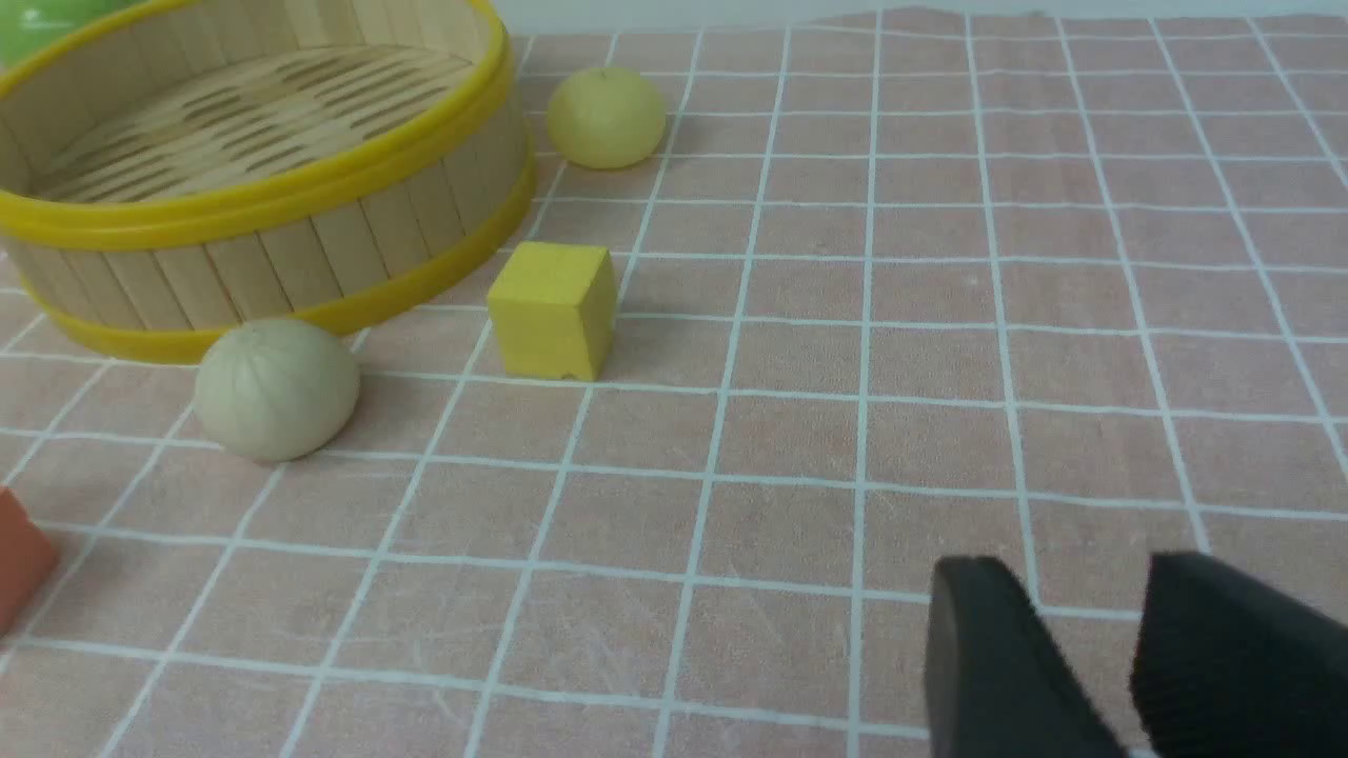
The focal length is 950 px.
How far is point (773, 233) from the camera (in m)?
0.404
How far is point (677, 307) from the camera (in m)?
0.372
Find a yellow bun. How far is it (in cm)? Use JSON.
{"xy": [605, 117], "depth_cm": 42.8}
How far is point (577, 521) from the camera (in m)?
0.299
